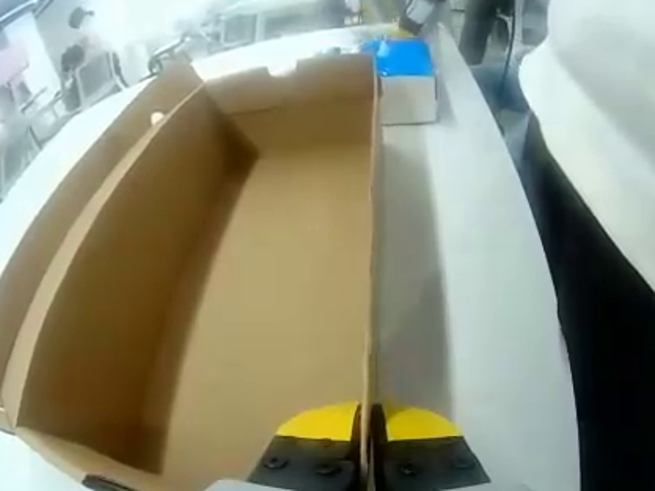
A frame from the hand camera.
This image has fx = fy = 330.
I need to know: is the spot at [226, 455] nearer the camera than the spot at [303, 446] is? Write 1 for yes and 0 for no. 0
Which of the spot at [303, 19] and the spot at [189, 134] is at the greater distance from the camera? the spot at [303, 19]
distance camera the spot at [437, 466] 0.063 m
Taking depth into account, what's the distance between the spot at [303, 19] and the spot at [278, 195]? 2.075 m
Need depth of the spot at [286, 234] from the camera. 0.234 m
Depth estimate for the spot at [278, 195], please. 0.263 m
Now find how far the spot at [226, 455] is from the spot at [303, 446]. 0.100 m
